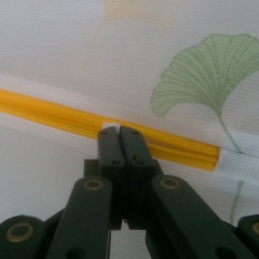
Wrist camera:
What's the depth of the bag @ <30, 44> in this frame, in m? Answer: Approximately 0.133 m.
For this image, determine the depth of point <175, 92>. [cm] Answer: I'd estimate 12.5 cm.
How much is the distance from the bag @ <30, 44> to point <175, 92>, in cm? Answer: Best guess: 8.8 cm.
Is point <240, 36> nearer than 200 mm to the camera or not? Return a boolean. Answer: True
